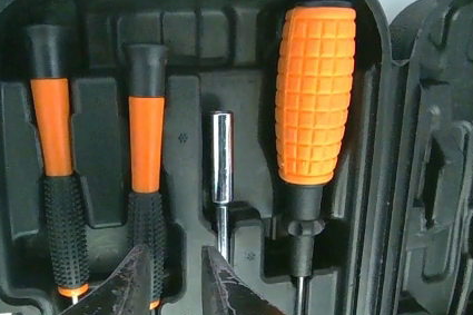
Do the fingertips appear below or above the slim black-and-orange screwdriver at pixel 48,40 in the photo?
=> In the photo, the fingertips are below the slim black-and-orange screwdriver at pixel 48,40.
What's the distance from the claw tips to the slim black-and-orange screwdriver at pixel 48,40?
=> The fingertips are 81 mm from the slim black-and-orange screwdriver at pixel 48,40.
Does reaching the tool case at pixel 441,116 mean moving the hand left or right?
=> The answer is right.
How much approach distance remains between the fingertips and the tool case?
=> Still 62 mm.
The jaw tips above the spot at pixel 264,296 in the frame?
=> Yes.
